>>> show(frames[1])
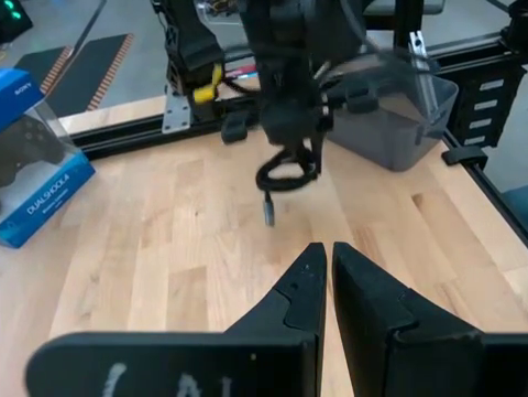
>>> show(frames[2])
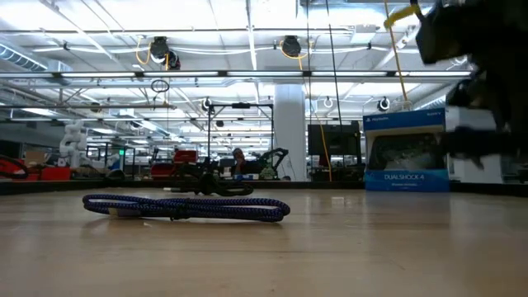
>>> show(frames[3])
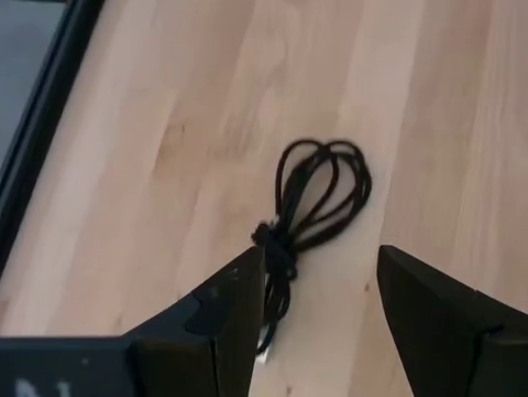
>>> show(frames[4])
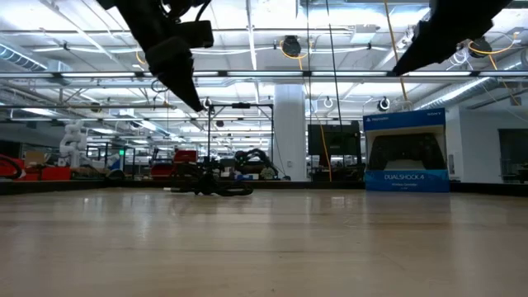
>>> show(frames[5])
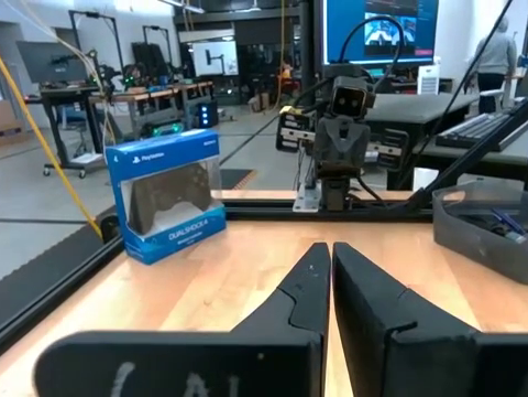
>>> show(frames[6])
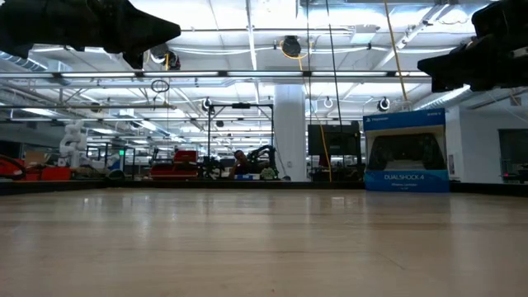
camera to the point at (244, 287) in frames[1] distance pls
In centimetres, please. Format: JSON {"value_cm": 42}
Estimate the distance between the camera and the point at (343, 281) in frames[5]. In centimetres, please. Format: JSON {"value_cm": 9}
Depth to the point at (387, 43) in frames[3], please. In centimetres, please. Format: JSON {"value_cm": 26}
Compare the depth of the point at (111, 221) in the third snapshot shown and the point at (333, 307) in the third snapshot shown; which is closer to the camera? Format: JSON {"value": "point at (333, 307) in the third snapshot shown"}
